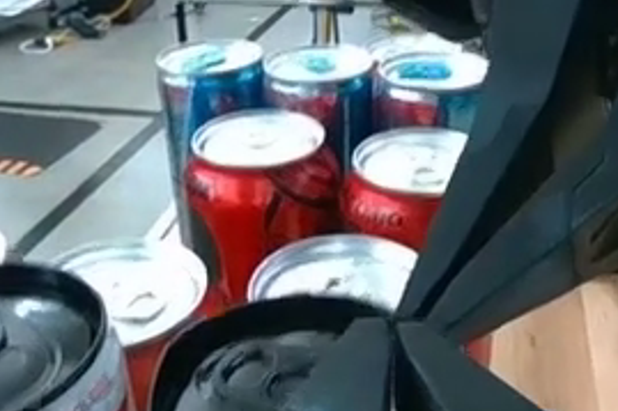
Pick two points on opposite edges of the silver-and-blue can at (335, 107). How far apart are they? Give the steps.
Real size ≈ 4.5 cm
Opposite edges: (274, 107), (373, 107)
Size in the image = 373 - 274 = 99 px
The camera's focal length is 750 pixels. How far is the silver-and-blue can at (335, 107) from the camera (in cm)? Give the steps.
Distance from the camera = focal length × real size / size in the image = 750 × 4.5 / 99 = 34.1 cm
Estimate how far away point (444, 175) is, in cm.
27.3
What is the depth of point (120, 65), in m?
3.566
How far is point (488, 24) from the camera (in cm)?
16.5
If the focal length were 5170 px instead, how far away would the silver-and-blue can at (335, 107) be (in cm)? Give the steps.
Distance from the camera = focal length × real size / size in the image = 5170 × 4.5 / 99 = 235.0 cm
